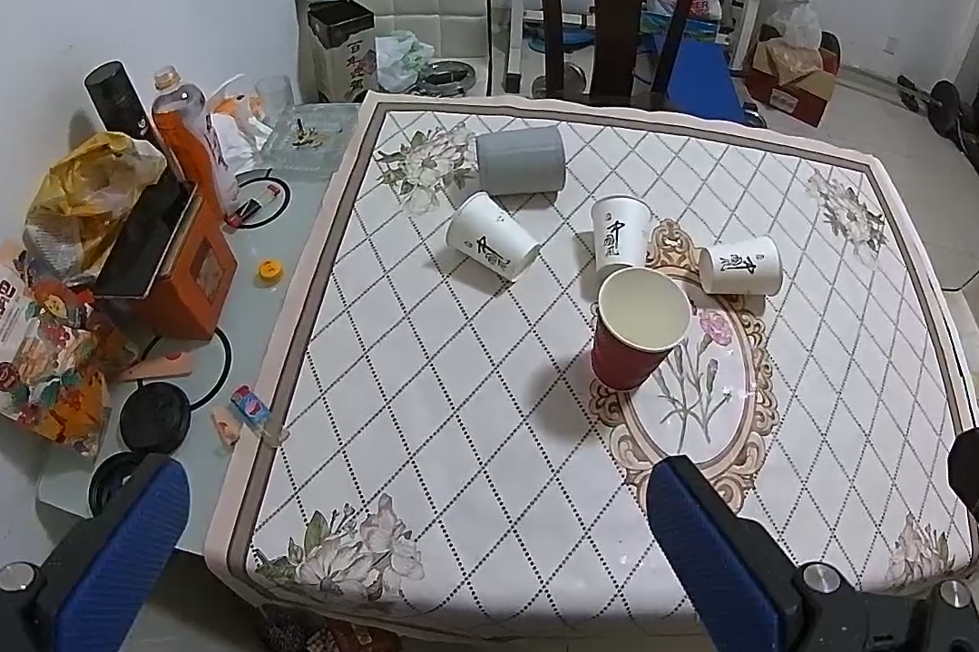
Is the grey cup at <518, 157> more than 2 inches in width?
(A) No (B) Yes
(B)
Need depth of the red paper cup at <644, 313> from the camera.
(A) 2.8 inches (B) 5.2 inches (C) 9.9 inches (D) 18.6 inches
(D)
